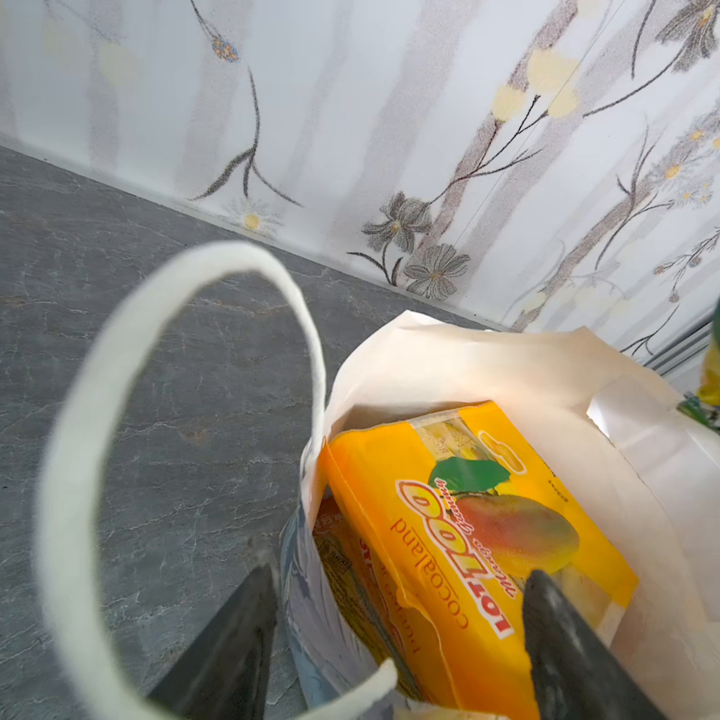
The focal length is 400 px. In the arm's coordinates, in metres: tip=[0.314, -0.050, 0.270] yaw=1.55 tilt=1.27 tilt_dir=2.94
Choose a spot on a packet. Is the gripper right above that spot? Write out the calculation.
Packet: pixel (457, 511)
Spot straight below the gripper: (195, 698)
Gap right in the image: about 0.060 m
Gap up in the image: about 0.048 m
Image right, in the arm's axes = (cos(yaw), sin(yaw)) = (cos(1.55), sin(1.55)) = (0.021, 1.000)
Image up, in the arm's axes = (-sin(yaw), cos(yaw)) = (-1.000, 0.021)
Move = gap right * image right + gap up * image up = 0.060 * (0.021, 1.000) + 0.048 * (-1.000, 0.021) = (-0.047, 0.061) m
Goal = tip + move = (0.314, -0.050) + (-0.047, 0.061) = (0.267, 0.011) m
Distance to move = sqrt((-0.047)^2 + 0.061^2) = 0.077 m
Lined up (within 0.02 m)? 0.077 >= 0.02, so no
